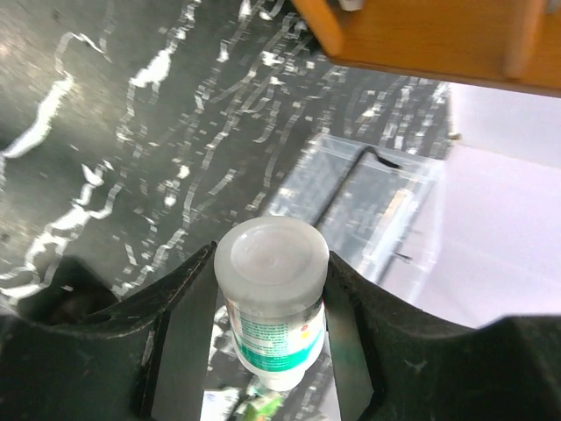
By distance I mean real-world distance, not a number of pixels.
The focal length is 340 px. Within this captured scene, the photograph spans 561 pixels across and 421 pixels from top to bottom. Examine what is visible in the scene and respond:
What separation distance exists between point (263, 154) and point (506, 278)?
69.2cm

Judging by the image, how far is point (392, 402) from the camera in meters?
0.064

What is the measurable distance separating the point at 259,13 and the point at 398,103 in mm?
308

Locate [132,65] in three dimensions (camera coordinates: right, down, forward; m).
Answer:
(-0.077, -0.080, 0.185)

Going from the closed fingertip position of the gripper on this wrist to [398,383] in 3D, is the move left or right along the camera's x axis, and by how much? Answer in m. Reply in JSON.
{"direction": "right", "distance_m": 0.023}

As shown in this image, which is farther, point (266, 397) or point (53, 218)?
point (266, 397)

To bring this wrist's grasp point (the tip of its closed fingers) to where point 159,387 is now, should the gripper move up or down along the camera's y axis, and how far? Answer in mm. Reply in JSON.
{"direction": "down", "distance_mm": 17}

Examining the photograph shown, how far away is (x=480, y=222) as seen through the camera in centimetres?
78.6

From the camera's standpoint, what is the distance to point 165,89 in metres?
0.205

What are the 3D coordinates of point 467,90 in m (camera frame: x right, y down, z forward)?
(0.381, -0.240, 0.670)

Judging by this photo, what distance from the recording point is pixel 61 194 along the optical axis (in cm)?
18.1

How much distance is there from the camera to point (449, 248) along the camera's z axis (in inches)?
31.33

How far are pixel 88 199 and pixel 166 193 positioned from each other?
0.052 meters

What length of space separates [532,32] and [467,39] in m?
0.056

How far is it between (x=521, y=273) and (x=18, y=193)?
2.838ft

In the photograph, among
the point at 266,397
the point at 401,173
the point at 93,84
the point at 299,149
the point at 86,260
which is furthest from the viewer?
the point at 266,397

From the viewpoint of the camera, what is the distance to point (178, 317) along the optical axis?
8.4 cm

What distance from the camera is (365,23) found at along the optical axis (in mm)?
278

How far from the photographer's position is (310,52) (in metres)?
0.296

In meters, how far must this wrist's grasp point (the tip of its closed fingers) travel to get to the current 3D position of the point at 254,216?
0.172

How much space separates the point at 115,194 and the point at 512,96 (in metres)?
0.708

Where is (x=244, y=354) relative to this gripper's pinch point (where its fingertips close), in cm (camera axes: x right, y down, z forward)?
(-1.2, 4.5, 0.5)

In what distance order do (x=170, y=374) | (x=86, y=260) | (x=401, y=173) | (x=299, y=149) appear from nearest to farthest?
1. (x=170, y=374)
2. (x=86, y=260)
3. (x=401, y=173)
4. (x=299, y=149)

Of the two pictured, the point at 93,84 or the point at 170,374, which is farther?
the point at 93,84

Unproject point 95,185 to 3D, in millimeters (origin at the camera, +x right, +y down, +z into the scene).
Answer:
(-102, -15, 194)

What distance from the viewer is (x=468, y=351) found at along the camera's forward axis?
0.133ft
